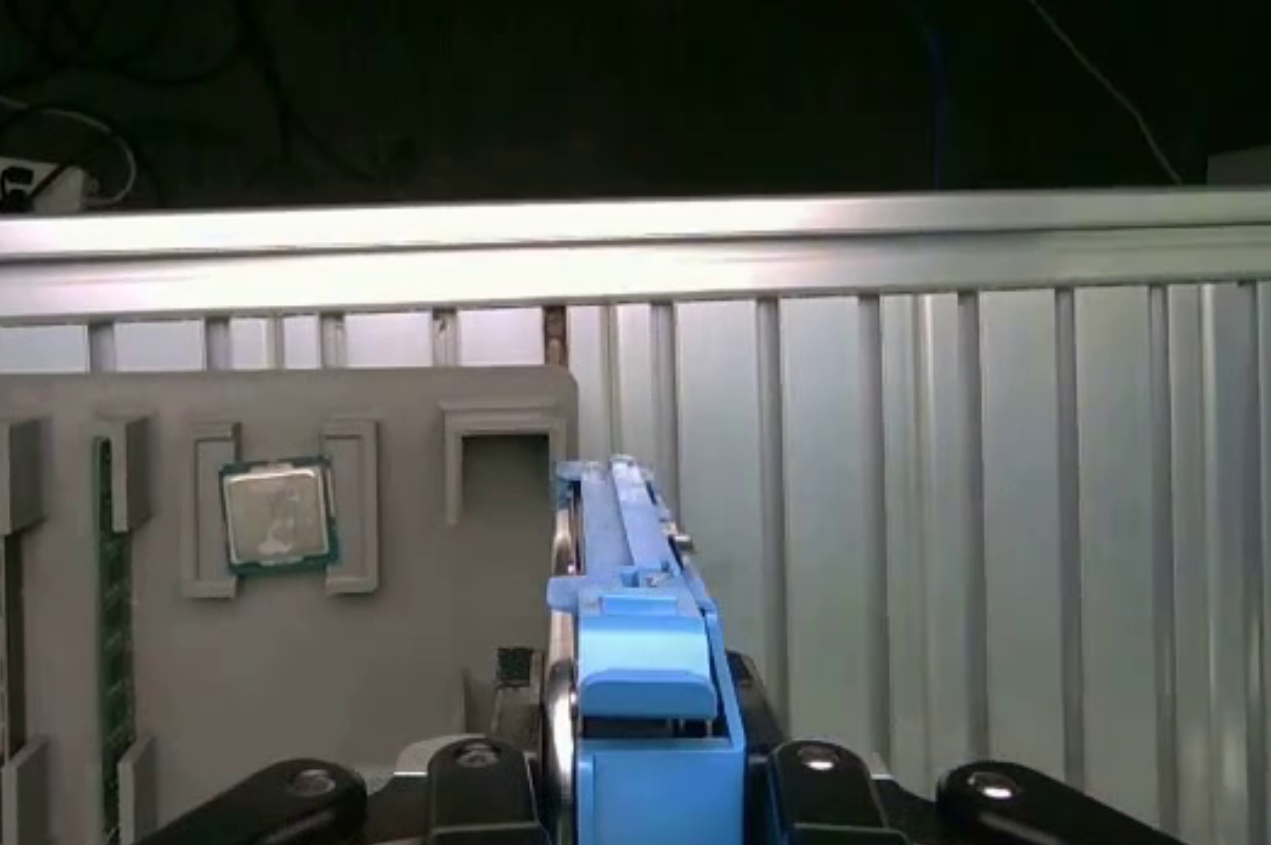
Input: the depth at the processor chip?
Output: Somewhere near 321 millimetres.
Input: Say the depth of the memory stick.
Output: I'd say 310 millimetres.
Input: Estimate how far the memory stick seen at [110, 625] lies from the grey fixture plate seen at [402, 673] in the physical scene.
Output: roughly 98 millimetres
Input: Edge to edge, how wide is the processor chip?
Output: 36 millimetres or so.
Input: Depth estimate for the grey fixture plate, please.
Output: Somewhere near 338 millimetres.
